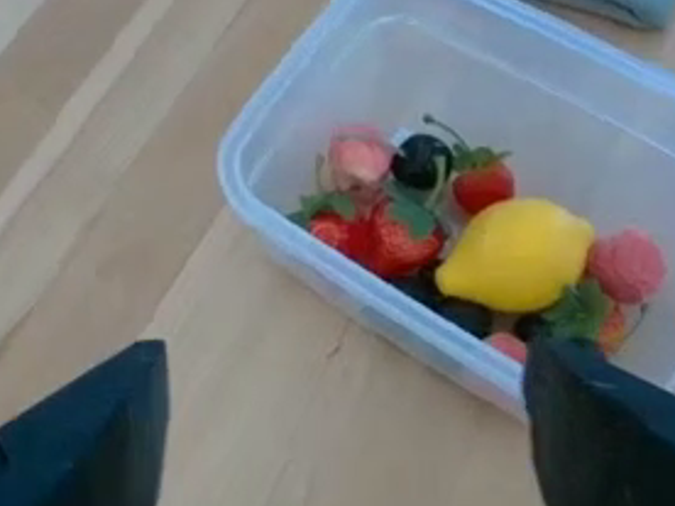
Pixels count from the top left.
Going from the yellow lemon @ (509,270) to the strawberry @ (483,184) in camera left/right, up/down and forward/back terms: 0 cm left, 3 cm up and 3 cm forward.
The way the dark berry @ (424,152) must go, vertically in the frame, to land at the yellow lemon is down.
